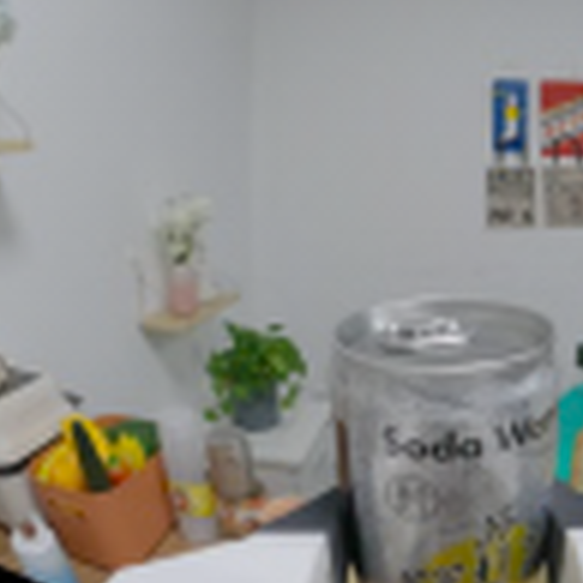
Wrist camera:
measured depth of the can at (453, 501) ... 9.4 cm
the orange pot at (99, 507) camera depth ... 61.7 cm
3D distance between the can at (453, 501) and the orange pot at (99, 507) ... 64.9 cm
range to the green plant at (255, 369) ... 143.4 cm
the surface at (279, 459) z distance from camera ... 127.8 cm
